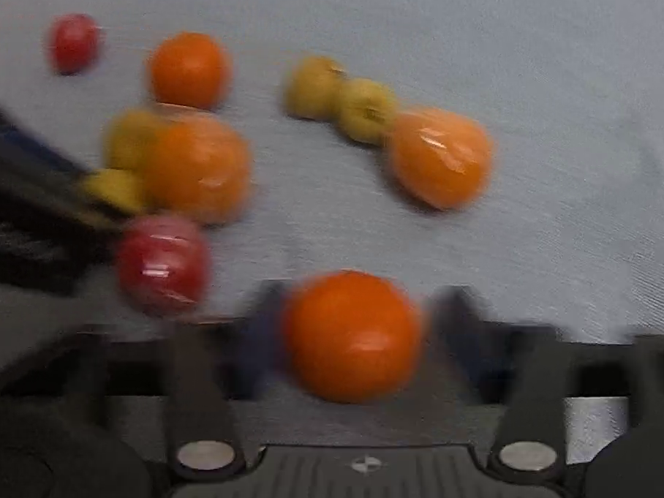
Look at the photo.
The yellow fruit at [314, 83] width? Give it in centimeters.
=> 2.3
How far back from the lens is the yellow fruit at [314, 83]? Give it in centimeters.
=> 22.7
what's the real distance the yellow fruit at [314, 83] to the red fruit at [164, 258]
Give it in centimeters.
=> 10.5
